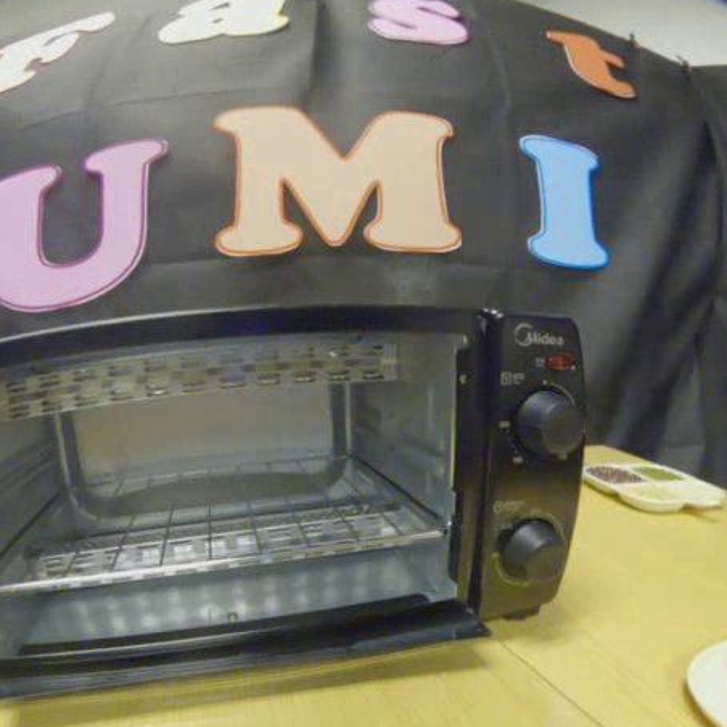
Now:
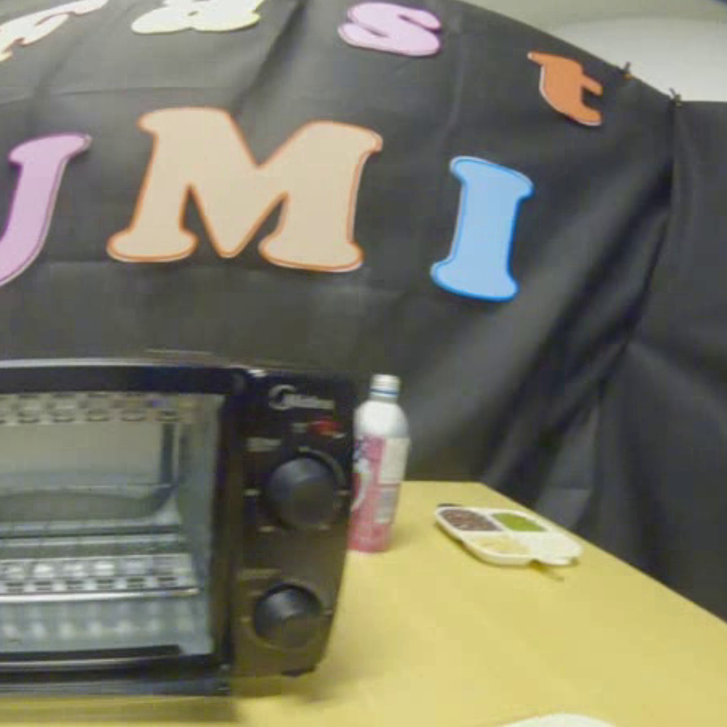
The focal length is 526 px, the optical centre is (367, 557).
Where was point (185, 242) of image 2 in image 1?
[292, 233]
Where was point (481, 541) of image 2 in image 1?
[635, 491]
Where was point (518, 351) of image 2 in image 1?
[619, 315]
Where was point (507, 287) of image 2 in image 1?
[599, 255]
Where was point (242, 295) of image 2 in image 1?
[355, 281]
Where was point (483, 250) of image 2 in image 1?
[569, 221]
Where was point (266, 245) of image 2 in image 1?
[369, 231]
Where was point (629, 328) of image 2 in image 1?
[712, 286]
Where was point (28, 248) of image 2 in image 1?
[130, 252]
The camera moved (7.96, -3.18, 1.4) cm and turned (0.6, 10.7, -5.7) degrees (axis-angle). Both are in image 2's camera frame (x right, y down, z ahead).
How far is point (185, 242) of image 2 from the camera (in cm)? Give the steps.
Same point in image 1: (292, 233)
Lens distortion: too large to triangulate
Depth by eye ≈ 55.4 cm
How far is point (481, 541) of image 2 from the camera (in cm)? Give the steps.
Same point in image 1: (635, 491)
Lens distortion: too large to triangulate
Depth by eye ≈ 56.0 cm
